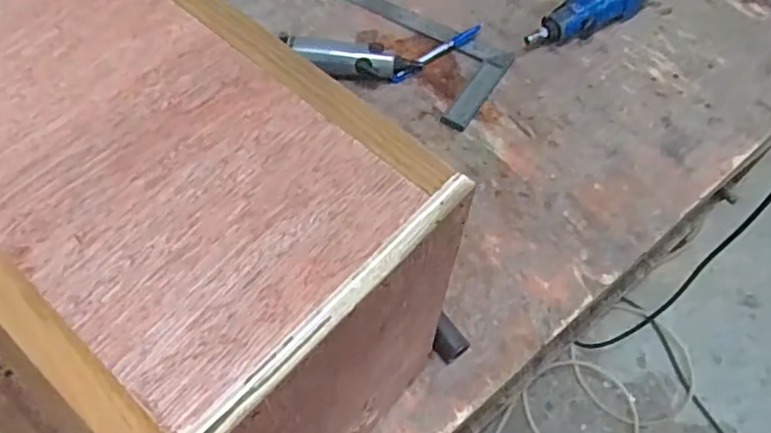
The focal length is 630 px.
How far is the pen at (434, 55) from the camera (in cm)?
78.2
